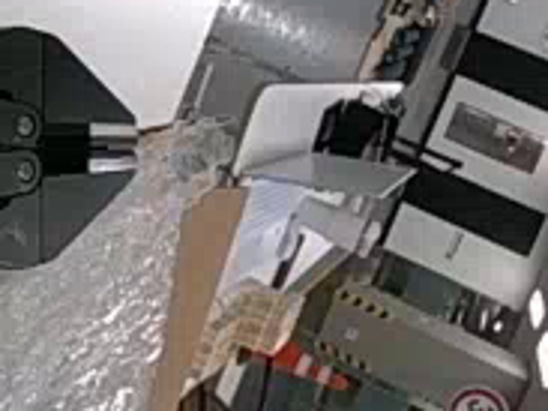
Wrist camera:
**Which is further off, the spot at (354, 340) or the spot at (522, 319)? Answer in JSON.**
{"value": "spot at (522, 319)"}

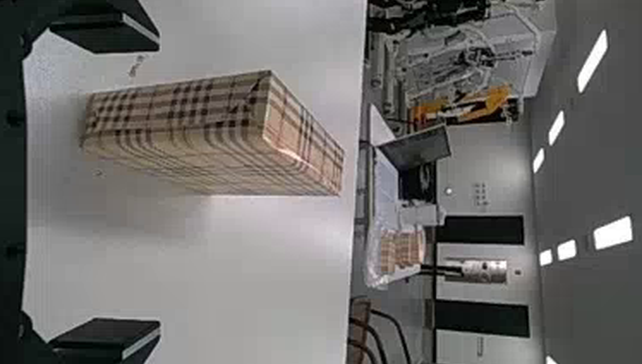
**Which is further off, the spot at (52, 304) or the spot at (157, 225)? Answer in JSON.**
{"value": "spot at (157, 225)"}

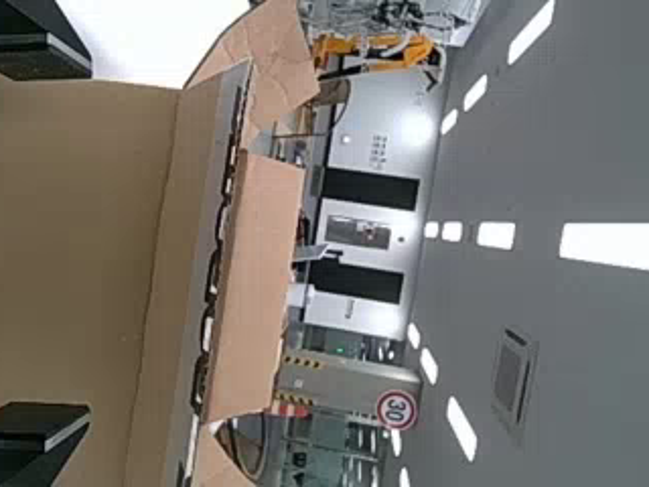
**Which is further off, the spot at (329, 447) or the spot at (552, 242)? Answer in JSON.**
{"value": "spot at (329, 447)"}

